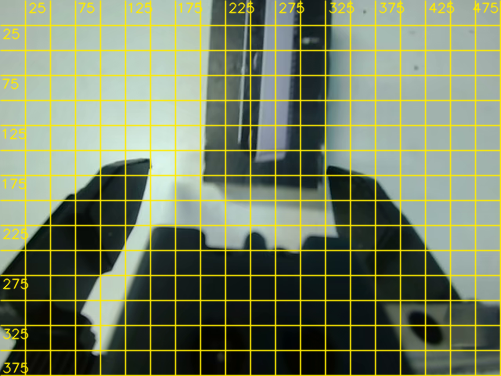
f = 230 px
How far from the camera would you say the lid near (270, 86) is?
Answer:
11.8 centimeters.
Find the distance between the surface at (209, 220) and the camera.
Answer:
13.5 centimeters.
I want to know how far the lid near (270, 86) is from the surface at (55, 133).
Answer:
15.7 centimeters.
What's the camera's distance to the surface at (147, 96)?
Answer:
16.2 centimeters.
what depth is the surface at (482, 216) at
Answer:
11.3 centimeters.
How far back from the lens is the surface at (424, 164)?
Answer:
12.2 centimeters.
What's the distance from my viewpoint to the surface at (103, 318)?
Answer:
13.0 centimeters.
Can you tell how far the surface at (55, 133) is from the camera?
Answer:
16.5 centimeters.
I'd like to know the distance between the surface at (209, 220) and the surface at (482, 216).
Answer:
14.2 centimeters.
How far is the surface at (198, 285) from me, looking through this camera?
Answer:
4.6 centimeters.
